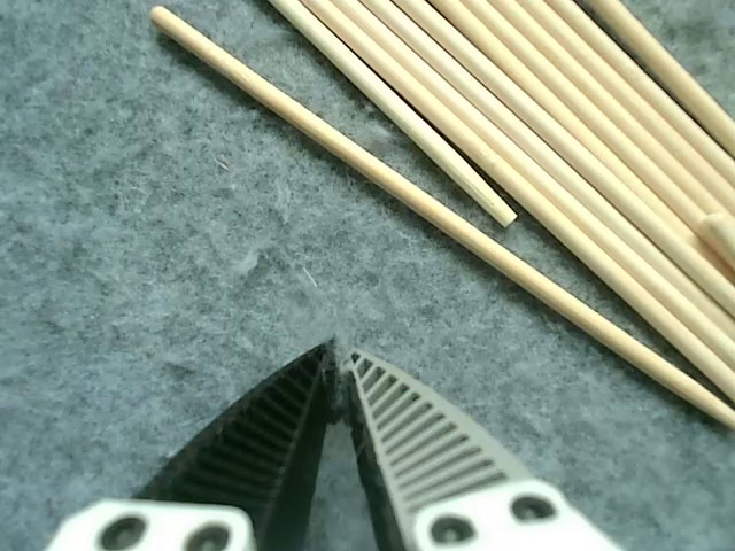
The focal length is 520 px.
depth to point 708,348:
131 mm
direct distance point 184,281–point 708,348:
135 mm
distance from camera to point 729,443:
130 mm
